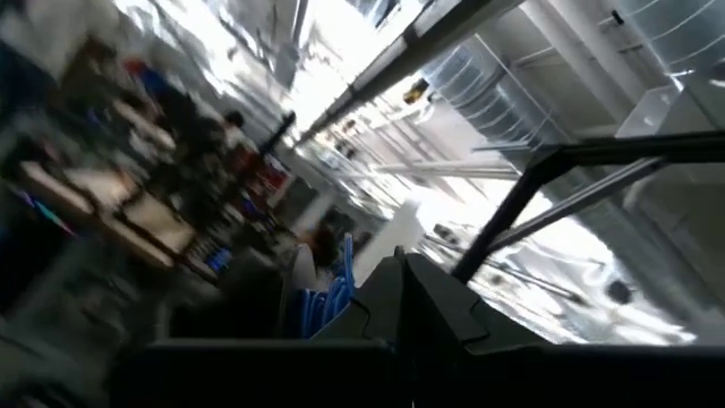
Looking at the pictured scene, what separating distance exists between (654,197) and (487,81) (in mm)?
1221

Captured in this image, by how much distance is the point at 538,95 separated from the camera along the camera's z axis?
2.594m

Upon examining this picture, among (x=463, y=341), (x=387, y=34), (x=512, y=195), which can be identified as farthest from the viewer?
(x=387, y=34)

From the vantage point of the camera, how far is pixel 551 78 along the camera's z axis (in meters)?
2.425

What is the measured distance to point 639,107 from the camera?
6.275ft

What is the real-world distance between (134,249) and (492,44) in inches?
97.76

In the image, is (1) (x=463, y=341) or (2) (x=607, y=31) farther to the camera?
(2) (x=607, y=31)

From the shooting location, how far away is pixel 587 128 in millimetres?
2584

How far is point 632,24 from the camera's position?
1279 mm

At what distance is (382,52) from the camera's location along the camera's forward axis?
7.273 ft

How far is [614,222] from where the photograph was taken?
2.843 meters

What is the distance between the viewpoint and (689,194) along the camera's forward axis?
213.4cm

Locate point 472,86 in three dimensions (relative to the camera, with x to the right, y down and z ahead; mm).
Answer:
(739, -821, 2499)

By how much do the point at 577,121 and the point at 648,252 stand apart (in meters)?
1.254

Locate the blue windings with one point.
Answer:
[325, 305]

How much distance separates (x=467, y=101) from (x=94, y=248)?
2470 millimetres

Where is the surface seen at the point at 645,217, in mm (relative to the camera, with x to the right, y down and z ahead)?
(1676, 60, 2169)

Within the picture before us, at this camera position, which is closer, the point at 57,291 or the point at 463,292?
the point at 463,292
